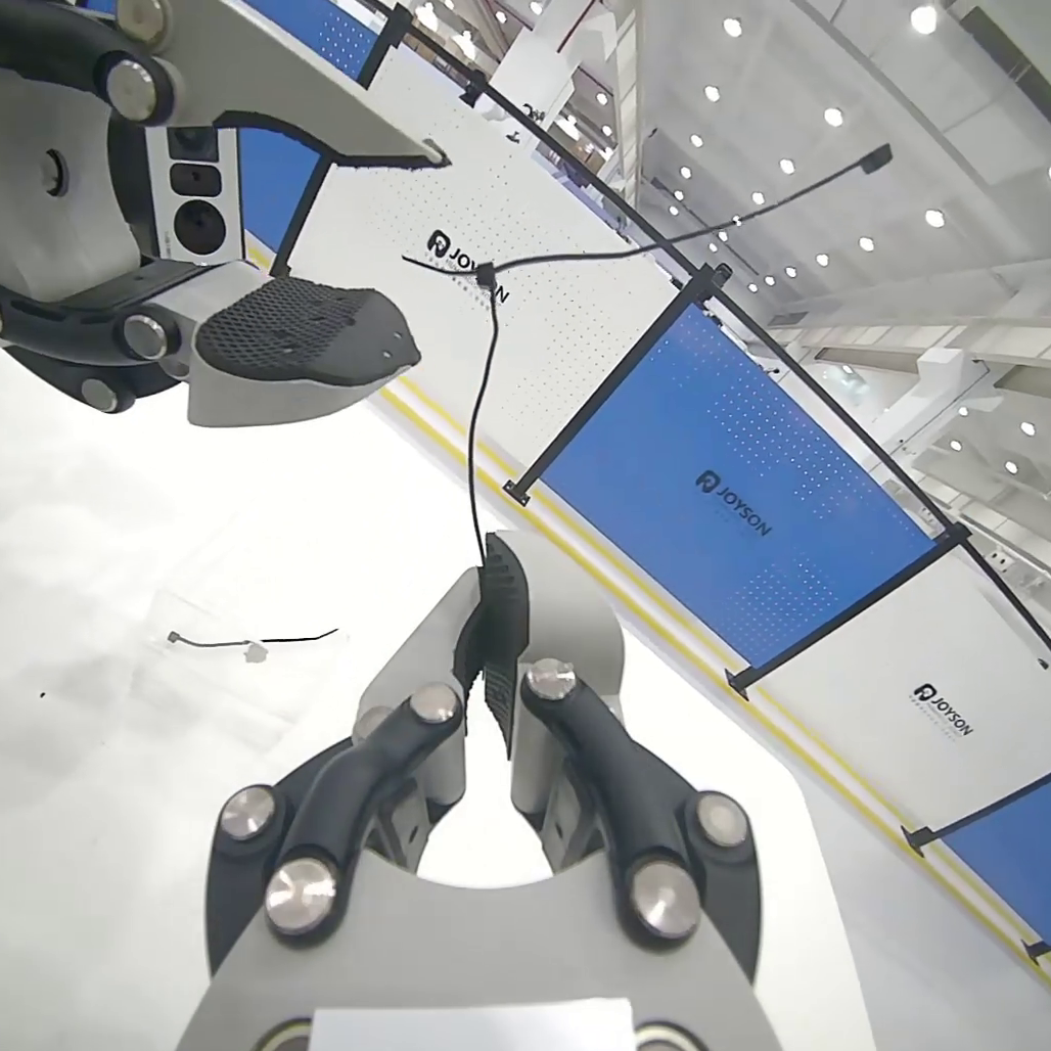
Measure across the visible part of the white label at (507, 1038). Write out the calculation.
Actual size ≈ 3.2 cm
Edges: (310, 1038), (636, 1038)
Size in pixels = 636 − 310 = 326 px
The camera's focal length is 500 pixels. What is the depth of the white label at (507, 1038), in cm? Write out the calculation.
Depth = focal length × actual size ÷ size in pixels = 500 × 3.2 ÷ 326 = 4.9 cm
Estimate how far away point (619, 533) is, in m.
2.29
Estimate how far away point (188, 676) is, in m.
0.25
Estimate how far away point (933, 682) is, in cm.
215.4
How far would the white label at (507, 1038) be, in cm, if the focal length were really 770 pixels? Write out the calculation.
Depth = focal length × actual size ÷ size in pixels = 770 × 3.2 ÷ 326 = 7.6 cm
